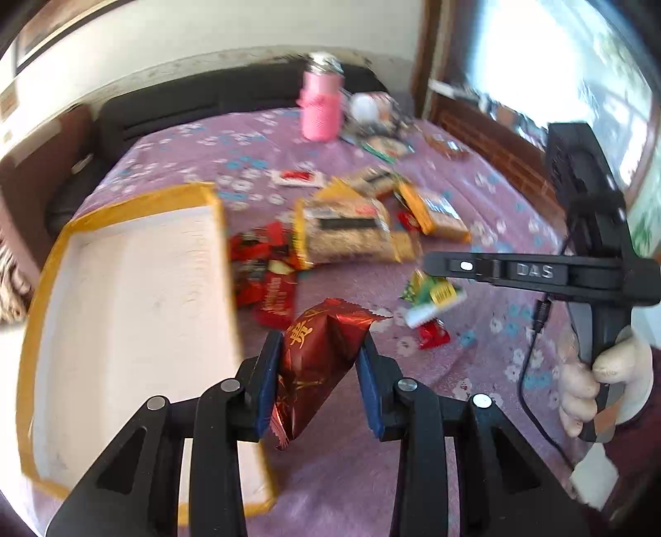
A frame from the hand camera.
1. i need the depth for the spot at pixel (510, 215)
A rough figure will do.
About 35 centimetres.
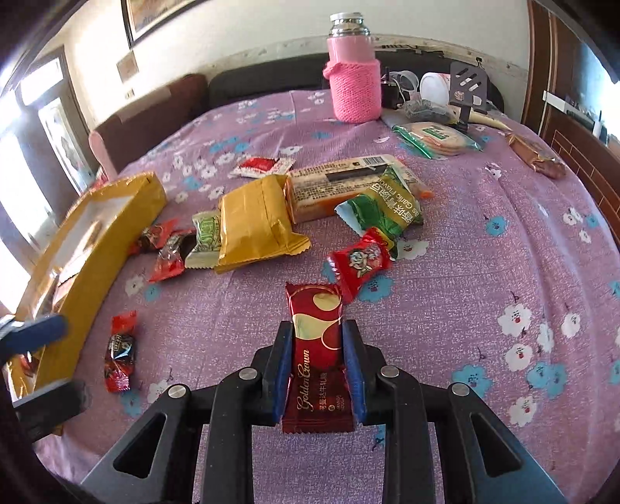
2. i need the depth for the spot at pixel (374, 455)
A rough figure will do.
About 9 centimetres.
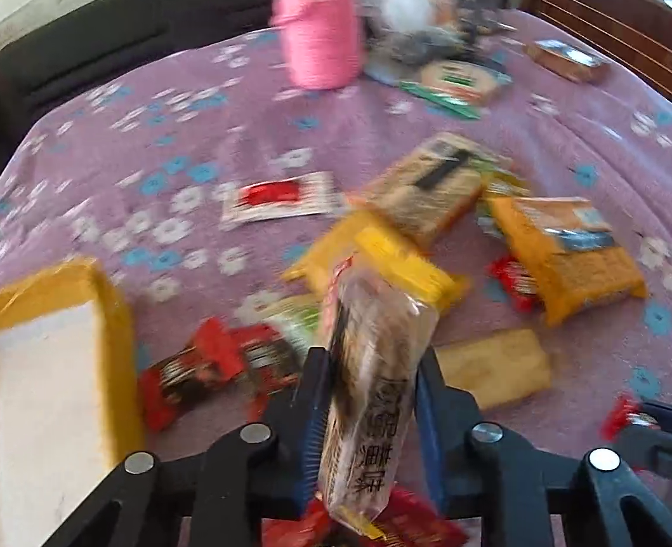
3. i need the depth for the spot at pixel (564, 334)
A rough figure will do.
About 19 centimetres.
